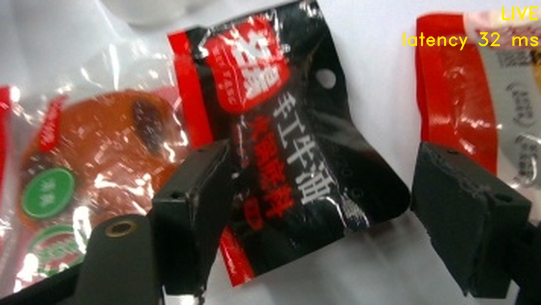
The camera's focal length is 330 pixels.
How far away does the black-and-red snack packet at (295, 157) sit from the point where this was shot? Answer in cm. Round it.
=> 10 centimeters
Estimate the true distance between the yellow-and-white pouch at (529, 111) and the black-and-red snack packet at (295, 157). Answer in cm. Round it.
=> 8 centimeters
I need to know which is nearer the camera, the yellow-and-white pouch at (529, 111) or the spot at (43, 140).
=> The yellow-and-white pouch at (529, 111)
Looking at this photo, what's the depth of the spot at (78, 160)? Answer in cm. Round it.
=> 12 centimeters
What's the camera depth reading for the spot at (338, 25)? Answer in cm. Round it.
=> 16 centimeters
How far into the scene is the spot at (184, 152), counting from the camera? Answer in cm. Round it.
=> 12 centimeters
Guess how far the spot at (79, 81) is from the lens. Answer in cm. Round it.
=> 17 centimeters
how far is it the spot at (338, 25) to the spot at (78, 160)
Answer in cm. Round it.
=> 13 centimeters
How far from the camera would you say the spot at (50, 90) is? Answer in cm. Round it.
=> 17 centimeters
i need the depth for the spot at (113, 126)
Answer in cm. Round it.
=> 12 centimeters
